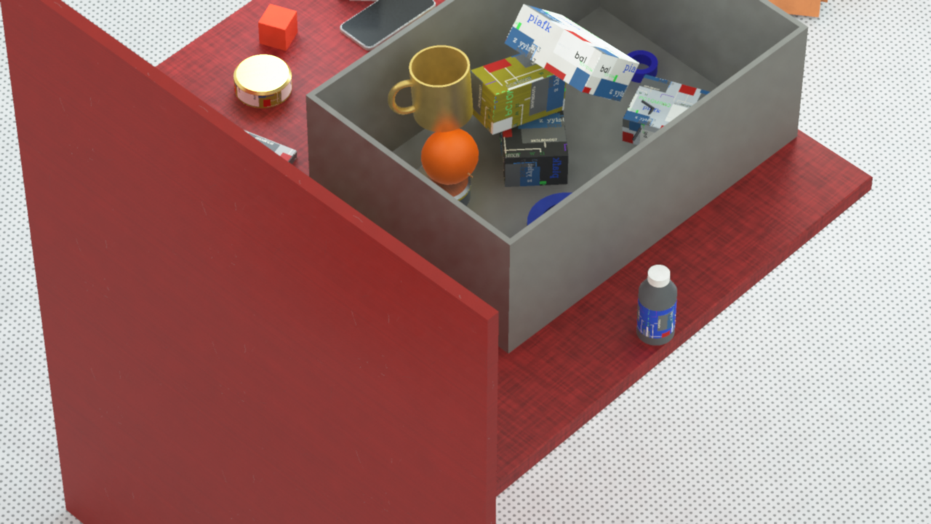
1. how far apart the bottle at (657, 307) and the box at (572, 53)
Use m. Format: JSON
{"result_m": 0.39}
2. Say the depth of the bottle at (657, 307). Use m. Format: JSON
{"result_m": 4.85}
3. In the actual world, pixel (741, 157) is how far from the phone at (384, 20)? Use m. Format: JSON
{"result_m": 0.61}
4. Report the depth value at pixel (810, 104). Use m. Format: JSON
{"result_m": 6.41}
5. If I'm looking through this camera, how far away is the box at (572, 53)? Use m. Format: JSON
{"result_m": 4.96}
6. Please determine how far apart pixel (213, 20) and pixel (810, 104) are. Use m. Format: JSON
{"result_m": 1.11}
7. depth from camera for the phone at (384, 20)
Use m. Format: JSON
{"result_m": 5.34}
8. Could you estimate how far pixel (484, 268) is from the camera? Use m. Format: JSON
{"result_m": 4.82}
